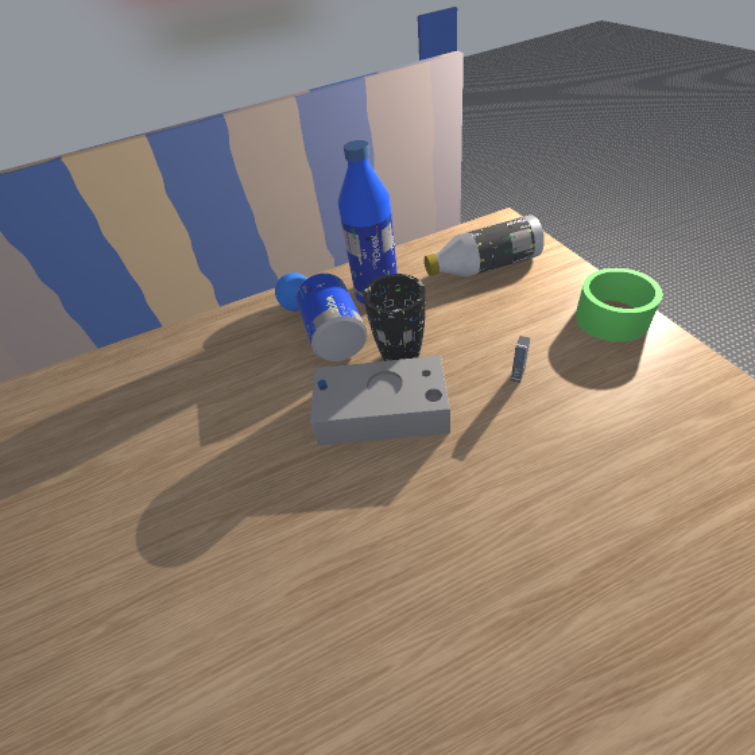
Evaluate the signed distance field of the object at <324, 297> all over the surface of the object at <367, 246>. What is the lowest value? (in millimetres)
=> 19
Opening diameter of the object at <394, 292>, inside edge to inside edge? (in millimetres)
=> 62
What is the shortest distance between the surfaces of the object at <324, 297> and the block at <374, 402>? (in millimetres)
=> 40
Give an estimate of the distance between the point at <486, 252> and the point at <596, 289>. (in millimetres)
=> 159
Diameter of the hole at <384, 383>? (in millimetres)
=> 41
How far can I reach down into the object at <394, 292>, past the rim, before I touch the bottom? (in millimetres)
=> 107
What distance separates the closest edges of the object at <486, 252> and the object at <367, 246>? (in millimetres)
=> 45
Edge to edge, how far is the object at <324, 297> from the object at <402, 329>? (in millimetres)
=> 15
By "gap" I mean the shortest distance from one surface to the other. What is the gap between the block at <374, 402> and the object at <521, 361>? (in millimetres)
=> 83
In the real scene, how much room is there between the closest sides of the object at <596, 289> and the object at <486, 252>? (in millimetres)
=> 104
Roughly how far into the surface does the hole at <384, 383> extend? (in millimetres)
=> 6
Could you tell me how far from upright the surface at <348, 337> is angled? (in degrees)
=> 0
